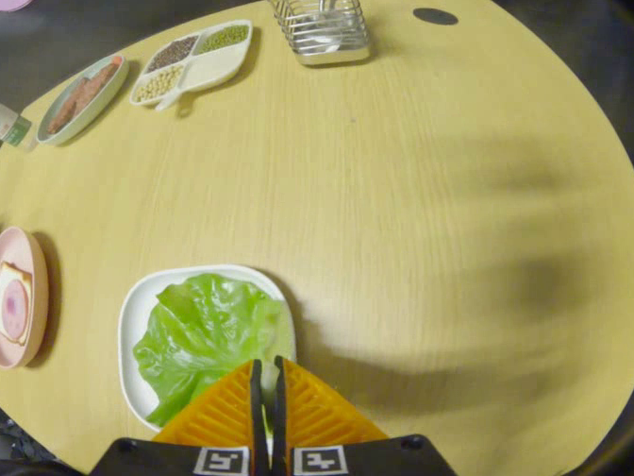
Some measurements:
The distance of the white tray located at x=133, y=314 from the lettuce leaf located at x=203, y=334 is about 0.09 m.
Seen from the camera, the white tray located at x=133, y=314 lies at a depth of 0.21 m.
Looking at the lettuce leaf located at x=203, y=334 and the round table located at x=396, y=203, what sits nearer the lens is the lettuce leaf.
In camera coordinates, the pink plate located at x=34, y=263 has a depth of 0.23 m.
As for the divided tray located at x=212, y=70 and the surface at x=191, y=224, the farther away is the divided tray located at x=212, y=70.
